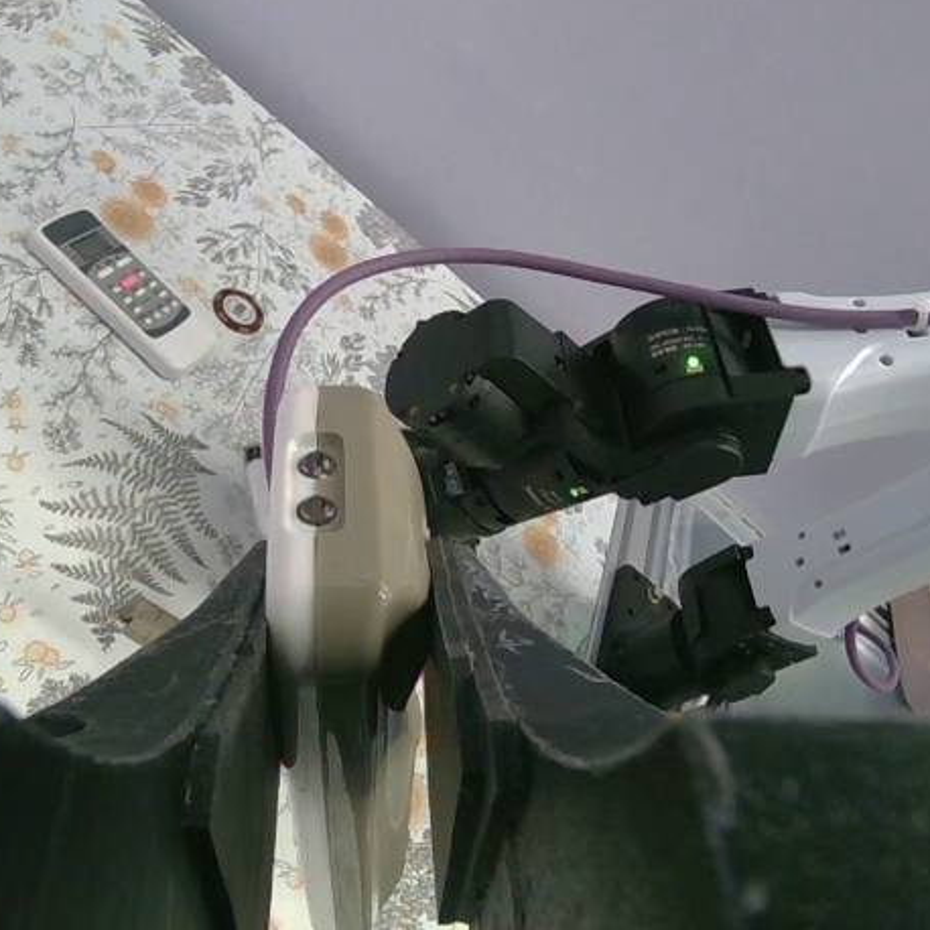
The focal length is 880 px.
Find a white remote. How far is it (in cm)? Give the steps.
Location: (92, 260)
Endpoints: (52, 219), (198, 361)
Size in the image = √((198 − 52)² + (361 − 219)²) = 204 px
Real size ≈ 13.2 cm
Depth = focal length × real size ÷ size in the image = 880 × 13.2 ÷ 204 = 56.9 cm
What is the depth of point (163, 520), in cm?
51.8
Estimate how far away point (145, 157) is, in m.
0.678
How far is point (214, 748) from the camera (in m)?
0.068
